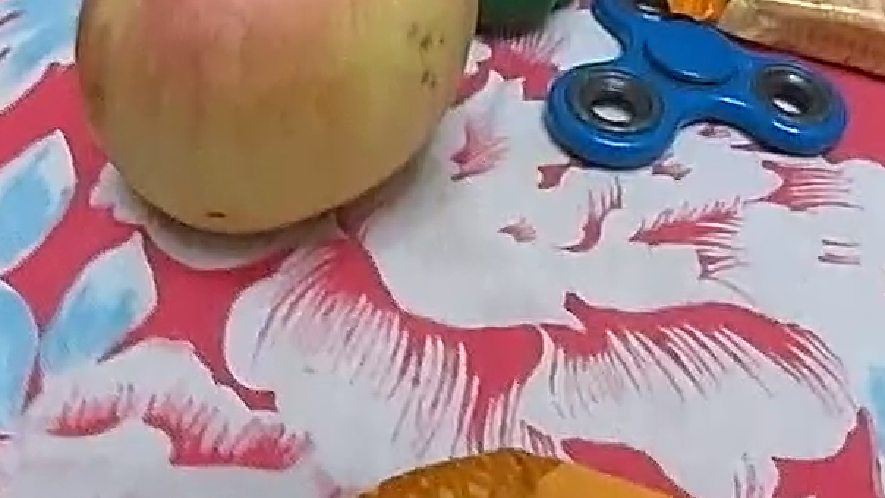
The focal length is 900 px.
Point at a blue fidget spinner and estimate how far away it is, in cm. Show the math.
Position in the image: (617, 114)
Endpoints: (611, 60), (822, 153)
Size in pixels = sqrt((822 - 611)^2 + (153 - 60)^2) = 231 px
Real size ≈ 5.3 cm
Depth = focal length * real size / size in pixels = 900 * 5.3 / 231 = 20.6 cm
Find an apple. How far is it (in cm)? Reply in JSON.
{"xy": [276, 28], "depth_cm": 12.5}
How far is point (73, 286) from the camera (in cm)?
16.1
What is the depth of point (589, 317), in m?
0.168
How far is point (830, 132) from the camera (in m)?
0.195
